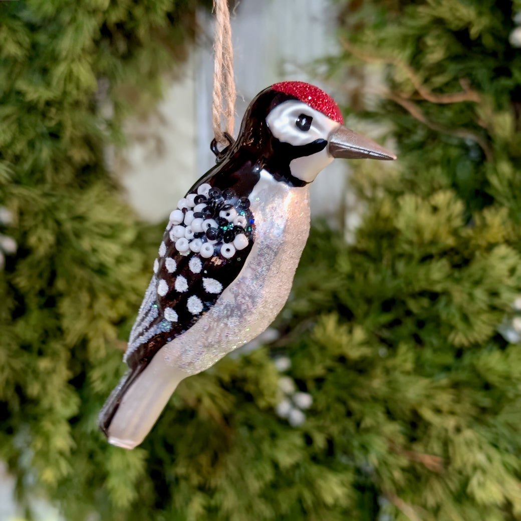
What's the grasp width for the glass bird ornament @ (x=230, y=250)?
[1] 14.1 cm
[2] 7.4 cm
[3] 3.9 cm
[4] 27.0 cm
[3]
Along its longest axis, how long is the glass bird ornament @ (x=230, y=250)?
[1] 11.5 cm
[2] 1.1 cm
[3] 5.3 cm
[4] 2.5 cm
[1]
